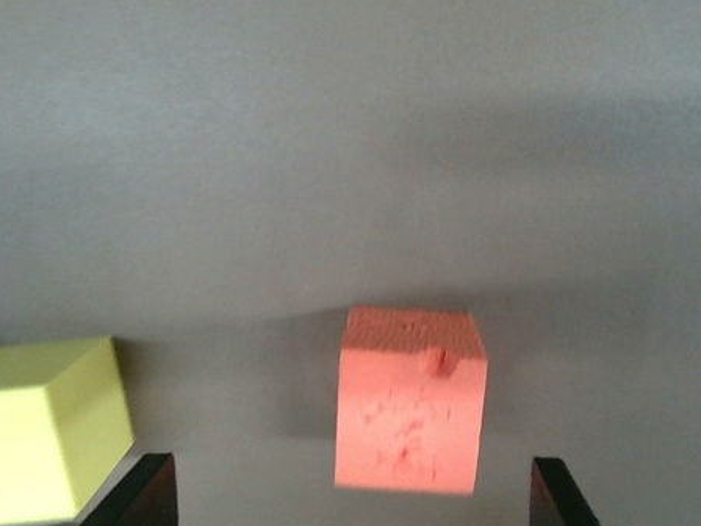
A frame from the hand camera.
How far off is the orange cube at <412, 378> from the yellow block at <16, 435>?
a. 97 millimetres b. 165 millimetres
b. 165 millimetres
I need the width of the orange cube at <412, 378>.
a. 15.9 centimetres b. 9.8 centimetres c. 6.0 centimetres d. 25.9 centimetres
c. 6.0 centimetres
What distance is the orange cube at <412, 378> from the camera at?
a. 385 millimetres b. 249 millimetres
b. 249 millimetres
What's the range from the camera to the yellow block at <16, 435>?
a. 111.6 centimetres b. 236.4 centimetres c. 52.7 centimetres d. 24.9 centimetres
d. 24.9 centimetres
